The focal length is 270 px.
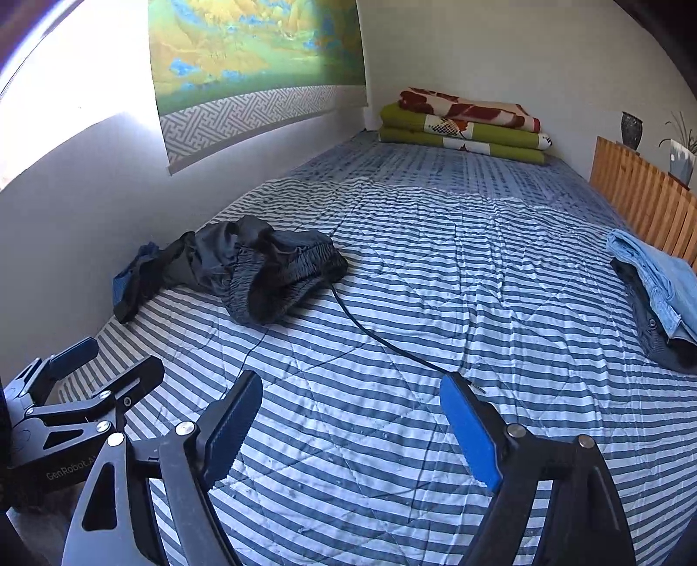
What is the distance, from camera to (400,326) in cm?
34.3

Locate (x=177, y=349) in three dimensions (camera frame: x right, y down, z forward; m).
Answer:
(-0.270, 0.072, 0.357)

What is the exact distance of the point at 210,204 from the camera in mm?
671

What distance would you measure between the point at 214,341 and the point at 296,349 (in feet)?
0.437

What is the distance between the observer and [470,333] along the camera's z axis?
0.323 m

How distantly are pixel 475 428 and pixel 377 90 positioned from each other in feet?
5.918

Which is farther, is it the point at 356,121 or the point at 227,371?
the point at 356,121

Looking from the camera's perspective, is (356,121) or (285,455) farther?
(356,121)

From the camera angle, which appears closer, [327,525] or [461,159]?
[327,525]

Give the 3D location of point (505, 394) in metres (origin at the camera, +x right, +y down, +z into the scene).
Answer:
(0.173, 0.101, 0.255)

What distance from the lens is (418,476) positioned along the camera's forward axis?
0.689 feet

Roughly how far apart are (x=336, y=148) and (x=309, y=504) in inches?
51.89

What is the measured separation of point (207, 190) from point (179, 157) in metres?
0.166

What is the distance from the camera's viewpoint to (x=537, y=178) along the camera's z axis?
0.778 metres

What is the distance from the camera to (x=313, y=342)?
342 mm

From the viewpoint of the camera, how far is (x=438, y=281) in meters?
0.395

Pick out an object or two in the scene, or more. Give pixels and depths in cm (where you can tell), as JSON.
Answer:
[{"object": "blue cloth", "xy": [122, 283], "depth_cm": 40.9}, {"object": "wooden slatted rail", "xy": [644, 192]}, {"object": "striped quilt", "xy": [349, 470], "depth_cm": 22.3}]

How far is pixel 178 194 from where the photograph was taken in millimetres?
558
